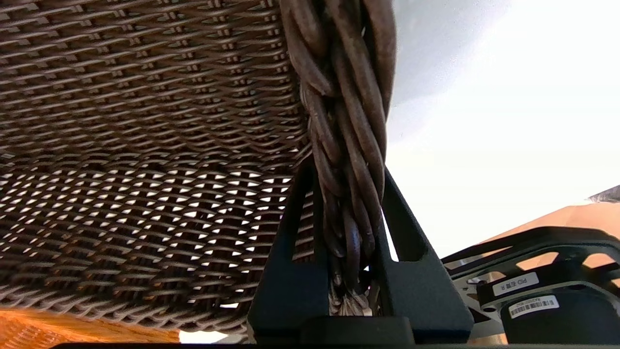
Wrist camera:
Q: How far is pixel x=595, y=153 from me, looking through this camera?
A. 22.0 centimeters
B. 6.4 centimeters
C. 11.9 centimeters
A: A.
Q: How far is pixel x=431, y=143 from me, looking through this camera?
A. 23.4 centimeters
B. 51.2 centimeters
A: A.
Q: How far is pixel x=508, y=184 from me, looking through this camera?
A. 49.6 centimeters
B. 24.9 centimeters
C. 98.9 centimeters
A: B.
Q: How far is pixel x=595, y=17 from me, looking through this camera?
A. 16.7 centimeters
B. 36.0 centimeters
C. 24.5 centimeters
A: A.
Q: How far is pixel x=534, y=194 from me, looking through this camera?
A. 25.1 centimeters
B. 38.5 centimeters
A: A.
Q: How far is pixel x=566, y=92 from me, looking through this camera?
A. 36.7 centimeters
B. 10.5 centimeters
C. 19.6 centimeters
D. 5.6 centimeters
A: C.
